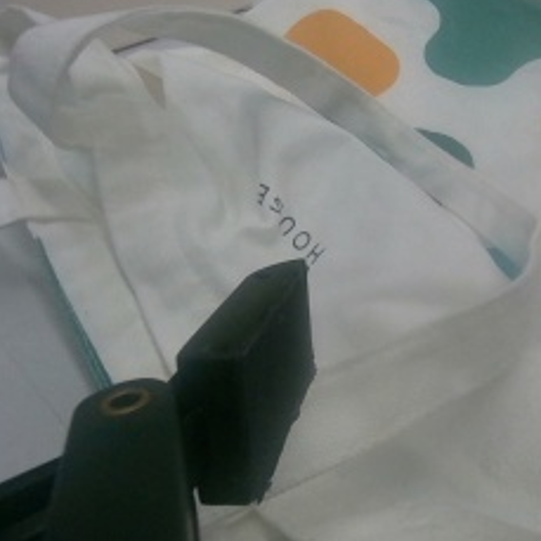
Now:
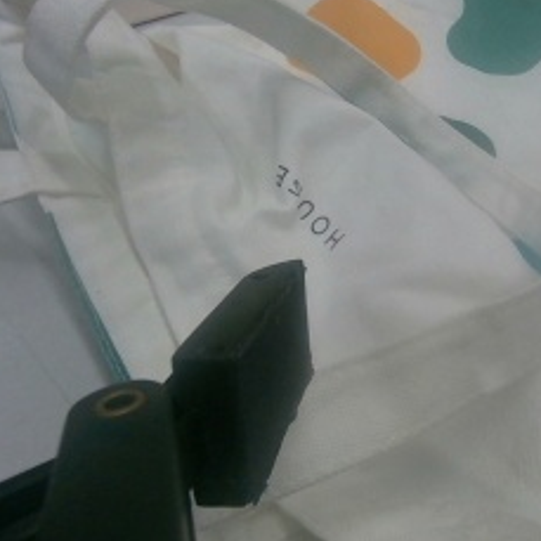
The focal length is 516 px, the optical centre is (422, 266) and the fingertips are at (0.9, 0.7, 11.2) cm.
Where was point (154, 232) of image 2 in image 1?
[140, 253]
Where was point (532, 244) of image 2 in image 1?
[507, 251]
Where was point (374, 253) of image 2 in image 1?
[352, 266]
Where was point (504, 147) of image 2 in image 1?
[481, 157]
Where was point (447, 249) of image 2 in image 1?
[422, 259]
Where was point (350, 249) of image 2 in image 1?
[330, 262]
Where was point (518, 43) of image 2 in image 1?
[494, 55]
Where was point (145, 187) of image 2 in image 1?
[130, 210]
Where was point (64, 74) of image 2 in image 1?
[48, 104]
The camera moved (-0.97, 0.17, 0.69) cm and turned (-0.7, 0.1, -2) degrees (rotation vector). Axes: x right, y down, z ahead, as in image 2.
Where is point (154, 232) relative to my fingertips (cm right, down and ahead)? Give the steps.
In image 1: (140, 253)
Lens distortion: small
Corrected for the turn = (140, 253) rotated by (0.7, -0.1, 2) degrees = (139, 237)
Disparity in x = 139 − 154 = -15 px
Pixels from centre = 139 − 422 = -283 px
Depth = (focal length × move right − pixels from centre × move ahead) / disparity = (516 × (-0.97) − (-283) × 0.69) / (-15) = (-500.52 − (-195.27)) / (-15) = -305.25 / (-15) = 20.4 cm
Right of the camera = (x − centre x) × depth / focal length = (154 − 422) × 20.4 / 516 = -10.6 cm
Down from the camera = (y − centre y) × depth / focal length = (232 − 266) × 20.4 / 516 = -1.3 cm
Offset = (right, down, depth) − fingertips = (-10.6, -1.3, 20.4) − (0.9, 0.7, 11.2) = (-11.5, -2.0, 9.2) cm
If I closed now, would that point be between the fingertips? no
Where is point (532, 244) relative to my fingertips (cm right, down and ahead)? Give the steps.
In image 1: (507, 251)
Lens distortion: small
Corrected for the turn = (507, 251) rotated by (0.7, -0.1, 2) degrees = (507, 248)
Disparity in x = 507 − 532 = -25 px
Pixels from centre = 507 − 422 = 85 px
Depth = (focal length × move right − pixels from centre × move ahead) / disparity = (516 × (-0.97) − 85 × 0.69) / (-25) = (-500.52 − 58.65) / (-25) = -559.17 / (-25) = 22.4 cm
Right of the camera = (x − centre x) × depth / focal length = (532 − 422) × 22.4 / 516 = 4.8 cm
Down from the camera = (y − centre y) × depth / focal length = (244 − 266) × 22.4 / 516 = -1.0 cm
Offset = (right, down, depth) − fingertips = (4.8, -1.0, 22.4) − (0.9, 0.7, 11.2) = (3.9, -1.7, 11.2) cm
If I closed now, would that point be between the fingertips? no
